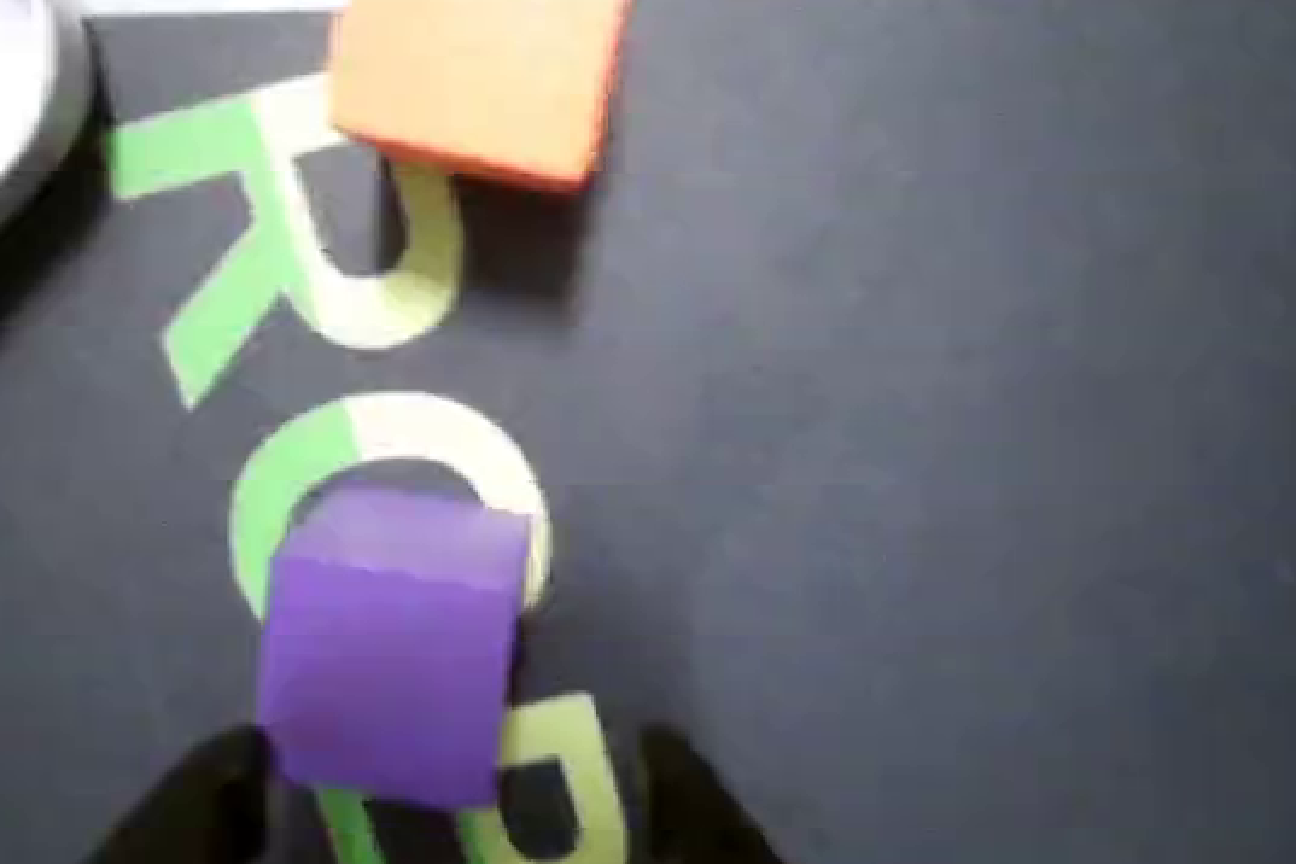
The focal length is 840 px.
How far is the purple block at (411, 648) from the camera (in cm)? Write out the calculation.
Real span ≈ 2.6 cm
Endpoints: (266, 629), (510, 661)
Span in pixels = sqrt((510 - 266)^2 + (661 - 629)^2) = 246 px
Distance from the camera = focal length * real span / span in pixels = 840 * 2.6 / 246 = 8.9 cm
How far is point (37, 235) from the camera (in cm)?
10.4
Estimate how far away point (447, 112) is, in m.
0.074
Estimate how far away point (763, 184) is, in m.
0.100
